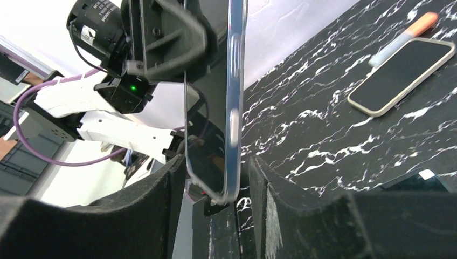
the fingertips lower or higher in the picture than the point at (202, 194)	higher
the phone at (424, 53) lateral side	right
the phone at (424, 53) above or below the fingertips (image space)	above
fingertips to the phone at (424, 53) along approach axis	0.246 m
